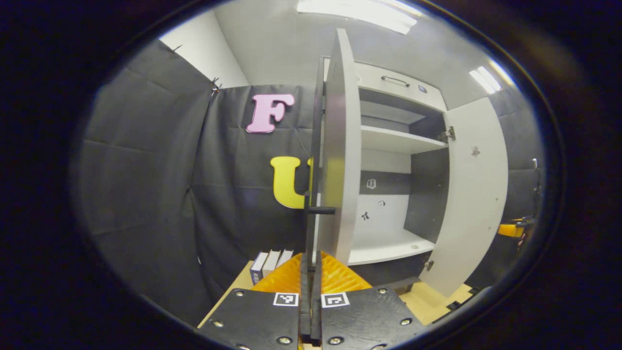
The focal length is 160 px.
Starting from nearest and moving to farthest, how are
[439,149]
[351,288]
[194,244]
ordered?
[351,288]
[439,149]
[194,244]

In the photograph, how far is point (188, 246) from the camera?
0.560m

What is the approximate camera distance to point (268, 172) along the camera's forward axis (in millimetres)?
659

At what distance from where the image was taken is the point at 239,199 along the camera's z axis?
62.7 centimetres

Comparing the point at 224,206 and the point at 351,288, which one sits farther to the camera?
the point at 224,206

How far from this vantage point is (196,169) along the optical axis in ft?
2.079

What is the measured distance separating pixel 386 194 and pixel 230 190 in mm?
632

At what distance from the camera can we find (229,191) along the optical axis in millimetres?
645

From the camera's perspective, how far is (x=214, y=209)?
631 millimetres

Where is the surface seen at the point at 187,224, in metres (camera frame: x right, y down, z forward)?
(-0.651, 0.291, 0.586)

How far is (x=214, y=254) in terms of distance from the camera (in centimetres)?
61.7

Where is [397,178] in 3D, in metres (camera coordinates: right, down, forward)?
(0.267, 0.011, 0.426)

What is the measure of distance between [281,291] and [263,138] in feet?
2.242

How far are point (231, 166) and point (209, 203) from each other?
0.791ft

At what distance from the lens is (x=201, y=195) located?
630 millimetres

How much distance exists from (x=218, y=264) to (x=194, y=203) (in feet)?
1.342

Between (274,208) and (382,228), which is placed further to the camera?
(274,208)
